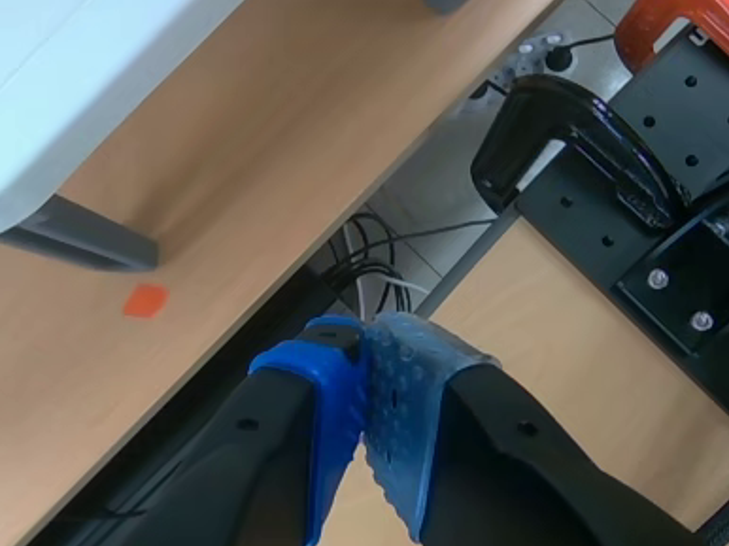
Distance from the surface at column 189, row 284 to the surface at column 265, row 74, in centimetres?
about 13.4cm
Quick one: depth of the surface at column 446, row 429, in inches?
about 4.1in
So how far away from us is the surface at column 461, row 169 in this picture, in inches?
about 42.8in
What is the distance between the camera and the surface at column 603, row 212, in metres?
about 0.406m
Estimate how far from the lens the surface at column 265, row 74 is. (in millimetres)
about 450mm
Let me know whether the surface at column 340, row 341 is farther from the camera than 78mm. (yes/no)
yes
